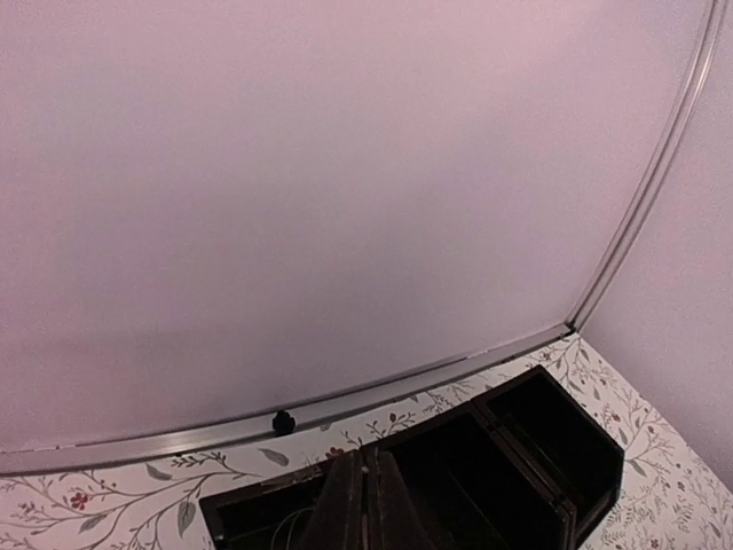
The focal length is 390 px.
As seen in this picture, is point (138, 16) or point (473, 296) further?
point (473, 296)

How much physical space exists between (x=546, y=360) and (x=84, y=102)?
61.0 cm

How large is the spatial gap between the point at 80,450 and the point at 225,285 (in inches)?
8.63

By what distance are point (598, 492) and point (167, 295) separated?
0.44 meters

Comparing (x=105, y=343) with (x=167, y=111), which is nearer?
(x=167, y=111)

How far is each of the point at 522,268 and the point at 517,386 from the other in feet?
0.52

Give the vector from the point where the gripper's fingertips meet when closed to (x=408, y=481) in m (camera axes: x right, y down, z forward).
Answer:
(0.042, 0.146, 0.233)

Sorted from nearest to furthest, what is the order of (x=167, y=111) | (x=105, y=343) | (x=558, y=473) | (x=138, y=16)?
(x=138, y=16), (x=167, y=111), (x=105, y=343), (x=558, y=473)

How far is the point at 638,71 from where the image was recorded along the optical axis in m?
0.35

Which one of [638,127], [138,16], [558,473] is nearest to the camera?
[138,16]

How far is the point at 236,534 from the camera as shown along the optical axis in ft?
0.79

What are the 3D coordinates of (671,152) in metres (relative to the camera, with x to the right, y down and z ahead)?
(0.494, -0.187, 0.471)

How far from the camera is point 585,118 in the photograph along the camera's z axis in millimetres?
347

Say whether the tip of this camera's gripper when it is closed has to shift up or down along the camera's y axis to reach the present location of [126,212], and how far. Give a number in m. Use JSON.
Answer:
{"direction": "up", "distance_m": 0.085}

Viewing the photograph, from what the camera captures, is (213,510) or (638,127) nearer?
(213,510)

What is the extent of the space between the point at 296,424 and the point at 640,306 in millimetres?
588

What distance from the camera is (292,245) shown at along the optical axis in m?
0.27

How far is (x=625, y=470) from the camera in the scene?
37.5 cm

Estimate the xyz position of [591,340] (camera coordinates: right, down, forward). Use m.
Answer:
(0.434, 0.135, 0.647)

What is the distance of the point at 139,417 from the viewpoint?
29.4 cm

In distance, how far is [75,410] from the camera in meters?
0.25

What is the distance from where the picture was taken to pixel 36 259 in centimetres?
17.9

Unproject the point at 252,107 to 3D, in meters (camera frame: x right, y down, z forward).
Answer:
(-0.062, -0.091, 0.201)

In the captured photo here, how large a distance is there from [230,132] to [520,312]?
1.533ft

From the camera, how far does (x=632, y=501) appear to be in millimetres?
335

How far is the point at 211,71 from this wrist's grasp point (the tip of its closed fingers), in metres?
0.19

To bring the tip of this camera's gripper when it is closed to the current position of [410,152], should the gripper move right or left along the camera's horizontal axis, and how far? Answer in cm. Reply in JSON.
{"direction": "right", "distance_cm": 3.4}
